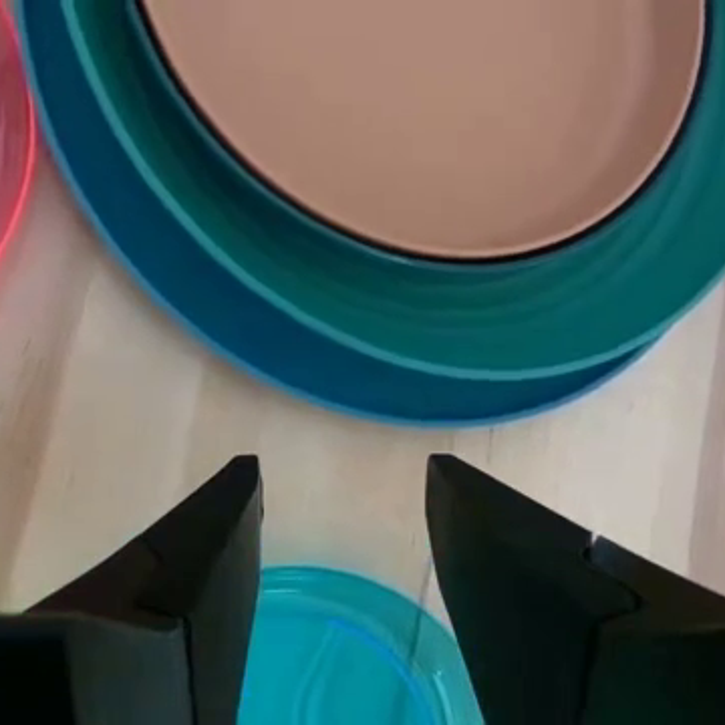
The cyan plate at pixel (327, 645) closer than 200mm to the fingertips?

Yes.

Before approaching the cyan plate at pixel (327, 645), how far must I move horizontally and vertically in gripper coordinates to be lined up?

1mm right, then 105mm down.

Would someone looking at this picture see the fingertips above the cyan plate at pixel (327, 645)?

Yes.

